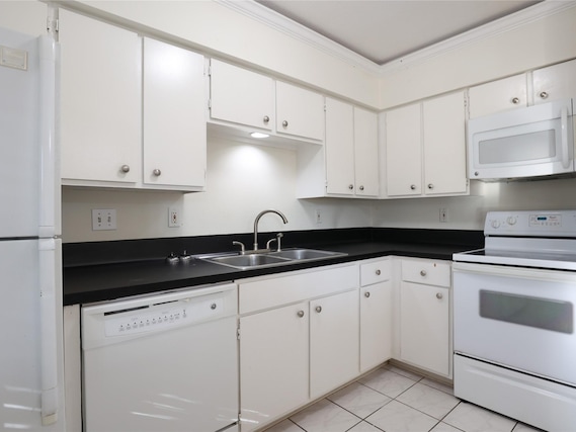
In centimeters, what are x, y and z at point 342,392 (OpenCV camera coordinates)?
(36, 116, 213)

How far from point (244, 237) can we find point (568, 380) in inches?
77.1

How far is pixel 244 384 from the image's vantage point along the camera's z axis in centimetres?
157

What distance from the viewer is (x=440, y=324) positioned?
6.92 feet

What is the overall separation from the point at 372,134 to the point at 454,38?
2.90 feet

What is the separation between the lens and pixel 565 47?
1.88 metres

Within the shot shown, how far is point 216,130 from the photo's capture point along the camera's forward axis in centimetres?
203

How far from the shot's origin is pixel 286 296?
1.73 metres

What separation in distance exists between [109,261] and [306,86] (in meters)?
1.65

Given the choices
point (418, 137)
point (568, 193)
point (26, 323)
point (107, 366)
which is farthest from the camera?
point (418, 137)

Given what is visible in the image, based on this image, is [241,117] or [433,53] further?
[433,53]

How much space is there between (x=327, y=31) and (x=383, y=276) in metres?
1.78

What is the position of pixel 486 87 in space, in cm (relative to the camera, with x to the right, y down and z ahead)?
(138, -89, 221)

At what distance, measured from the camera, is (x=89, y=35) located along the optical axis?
4.75 feet

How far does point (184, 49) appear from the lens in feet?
5.64

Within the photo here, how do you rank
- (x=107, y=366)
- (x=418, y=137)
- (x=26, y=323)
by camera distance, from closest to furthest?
(x=26, y=323)
(x=107, y=366)
(x=418, y=137)

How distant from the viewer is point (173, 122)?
1679 mm

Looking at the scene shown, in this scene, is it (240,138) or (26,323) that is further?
(240,138)

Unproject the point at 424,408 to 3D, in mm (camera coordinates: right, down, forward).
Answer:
(813, 1141, 1906)

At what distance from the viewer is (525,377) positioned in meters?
1.69

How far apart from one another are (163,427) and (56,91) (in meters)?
1.27

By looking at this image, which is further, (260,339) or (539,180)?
(539,180)

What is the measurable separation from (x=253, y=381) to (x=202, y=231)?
0.96 m
